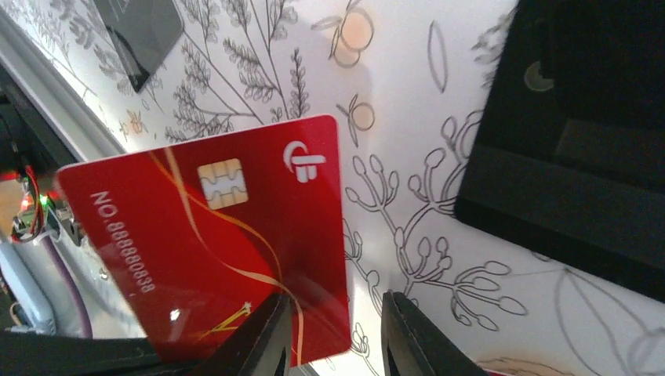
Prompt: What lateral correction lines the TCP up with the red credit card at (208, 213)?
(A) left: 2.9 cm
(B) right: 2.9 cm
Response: A

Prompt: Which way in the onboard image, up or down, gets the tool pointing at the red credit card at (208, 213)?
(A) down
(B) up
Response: B

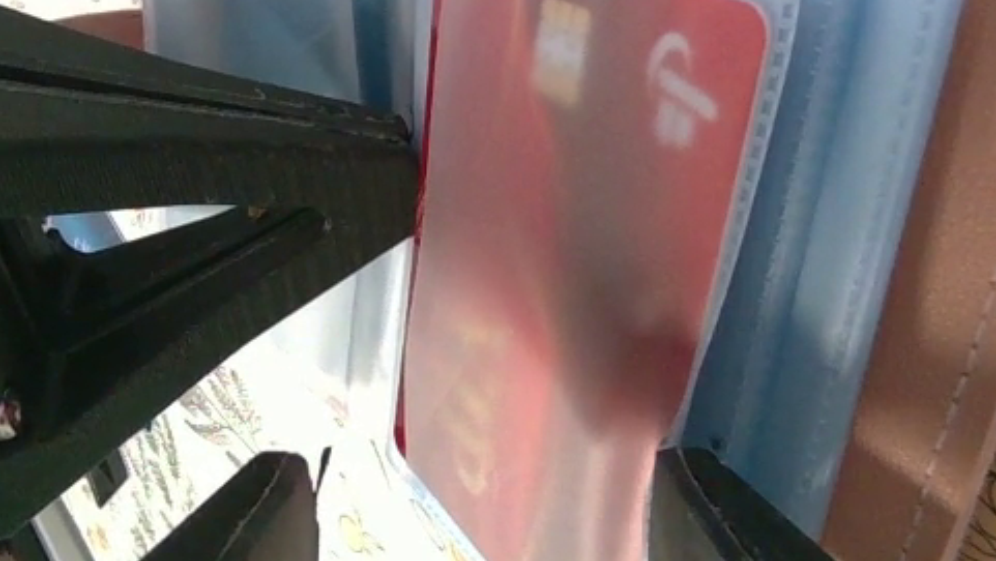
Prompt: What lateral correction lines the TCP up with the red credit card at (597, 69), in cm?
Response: right: 1.0 cm

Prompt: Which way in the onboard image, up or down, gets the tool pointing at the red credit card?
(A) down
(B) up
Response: B

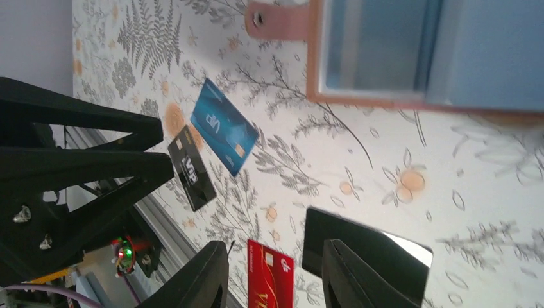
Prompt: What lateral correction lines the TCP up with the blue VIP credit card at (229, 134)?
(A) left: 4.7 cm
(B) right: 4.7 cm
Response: A

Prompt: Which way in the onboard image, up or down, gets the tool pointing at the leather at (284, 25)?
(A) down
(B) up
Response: B

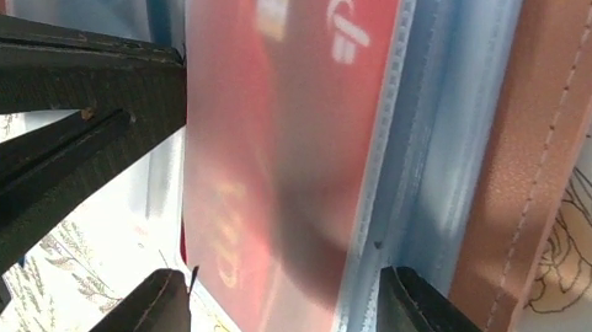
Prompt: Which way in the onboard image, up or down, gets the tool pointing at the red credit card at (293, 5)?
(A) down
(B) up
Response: B

